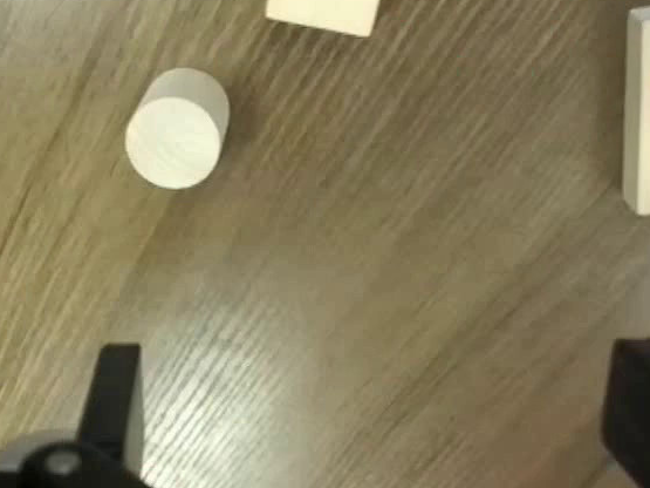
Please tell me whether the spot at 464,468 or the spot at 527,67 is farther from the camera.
The spot at 464,468, by depth.
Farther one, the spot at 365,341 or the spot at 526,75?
The more distant is the spot at 365,341.
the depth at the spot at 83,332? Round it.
I'd say 32 centimeters.
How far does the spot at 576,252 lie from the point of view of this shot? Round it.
Looks like 30 centimeters.
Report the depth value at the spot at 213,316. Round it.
32 centimeters from the camera.
